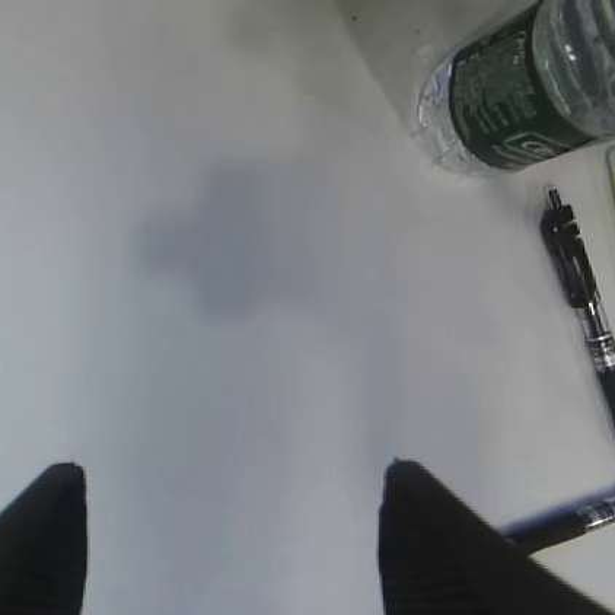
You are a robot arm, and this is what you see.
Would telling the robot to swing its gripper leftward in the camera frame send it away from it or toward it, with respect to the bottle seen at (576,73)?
away from it

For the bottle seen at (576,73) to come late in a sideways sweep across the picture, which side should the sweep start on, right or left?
left

